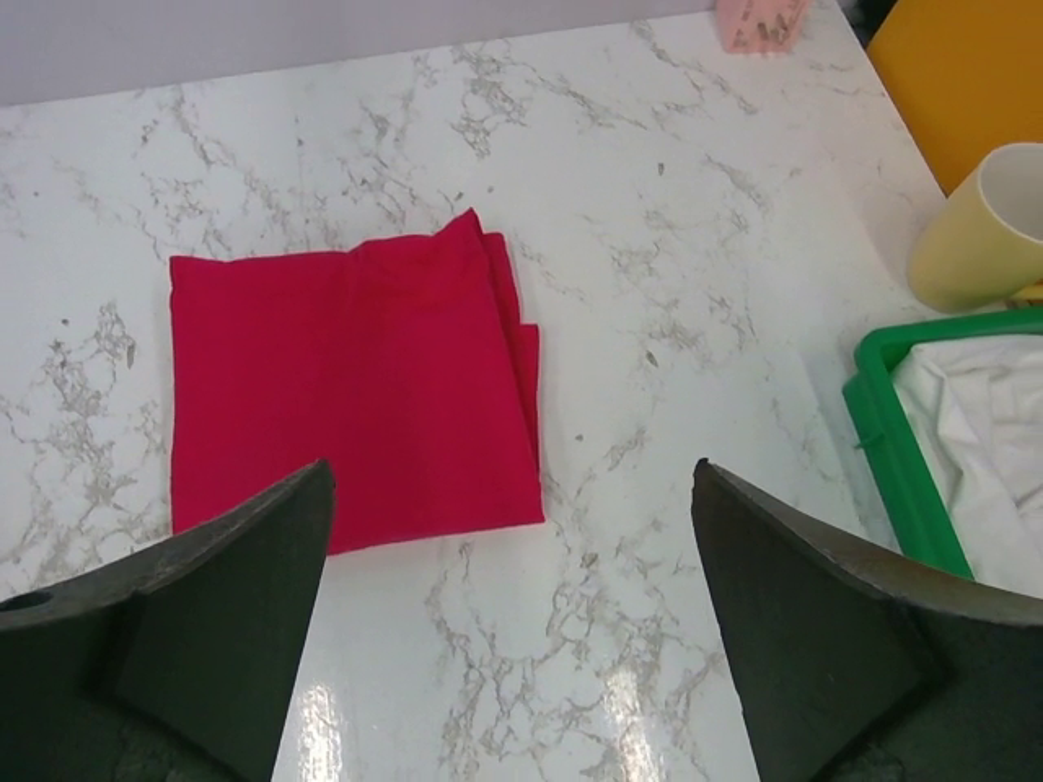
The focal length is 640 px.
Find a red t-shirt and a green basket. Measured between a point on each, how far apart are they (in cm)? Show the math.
Red t-shirt: at (352, 399), depth ≈ 41.2 cm
Green basket: at (895, 465), depth ≈ 38.4 cm
Gap in the image plane ≈ 33.9 cm
Depth gap = 41.2 - 38.4 = 2.8 cm
Distance = sqrt(gap in the image plane^2 + depth gap^2) = sqrt(33.9^2 + 2.8^2) = 34.0 cm
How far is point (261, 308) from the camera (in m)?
0.424
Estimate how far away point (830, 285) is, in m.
0.485
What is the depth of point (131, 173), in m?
0.525
